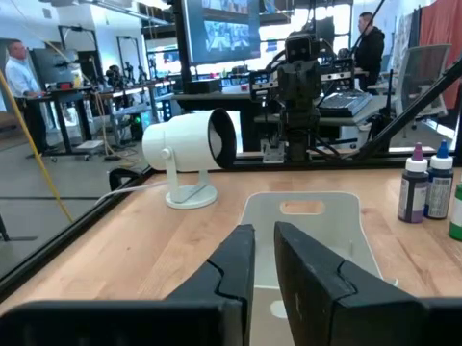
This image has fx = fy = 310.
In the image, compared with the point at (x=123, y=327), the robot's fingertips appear higher.
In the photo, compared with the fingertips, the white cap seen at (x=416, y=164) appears higher.
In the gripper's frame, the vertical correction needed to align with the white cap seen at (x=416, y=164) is 8 cm down.
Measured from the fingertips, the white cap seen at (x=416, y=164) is 43 cm away.
